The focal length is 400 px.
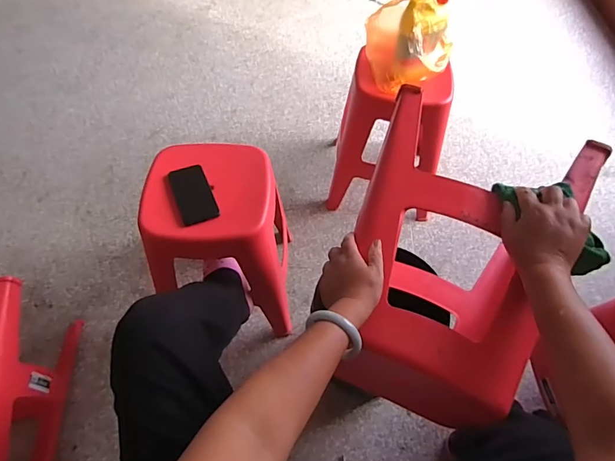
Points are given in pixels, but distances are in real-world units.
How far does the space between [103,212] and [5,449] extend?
0.781 m

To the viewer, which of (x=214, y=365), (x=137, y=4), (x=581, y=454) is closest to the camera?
(x=581, y=454)

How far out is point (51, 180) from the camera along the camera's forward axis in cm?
149.2

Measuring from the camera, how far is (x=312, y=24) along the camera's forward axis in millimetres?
2087

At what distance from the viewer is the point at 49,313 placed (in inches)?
48.26

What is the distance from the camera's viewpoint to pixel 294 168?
5.157ft

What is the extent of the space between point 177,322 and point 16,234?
1.135 metres

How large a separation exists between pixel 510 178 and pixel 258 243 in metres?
1.162

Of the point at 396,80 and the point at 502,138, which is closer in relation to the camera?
the point at 396,80

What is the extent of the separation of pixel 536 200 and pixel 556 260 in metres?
0.091

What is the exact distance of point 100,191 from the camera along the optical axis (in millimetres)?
1469

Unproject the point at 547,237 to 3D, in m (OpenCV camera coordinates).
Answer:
(0.320, 0.009, 0.534)

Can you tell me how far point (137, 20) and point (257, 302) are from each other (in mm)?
1720

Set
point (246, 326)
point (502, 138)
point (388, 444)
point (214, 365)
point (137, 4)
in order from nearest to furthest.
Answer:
point (214, 365)
point (388, 444)
point (246, 326)
point (502, 138)
point (137, 4)

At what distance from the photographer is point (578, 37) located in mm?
2145

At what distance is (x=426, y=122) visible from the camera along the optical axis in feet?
3.678

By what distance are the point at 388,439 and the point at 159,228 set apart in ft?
2.581

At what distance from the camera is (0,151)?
153.7cm

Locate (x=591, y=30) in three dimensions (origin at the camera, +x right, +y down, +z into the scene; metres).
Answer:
(1.563, -1.104, 2.197)

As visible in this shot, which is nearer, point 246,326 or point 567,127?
point 246,326

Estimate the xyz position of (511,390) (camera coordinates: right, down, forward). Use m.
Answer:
(0.270, 0.212, 0.534)

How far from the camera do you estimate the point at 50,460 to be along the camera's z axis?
3.262 feet
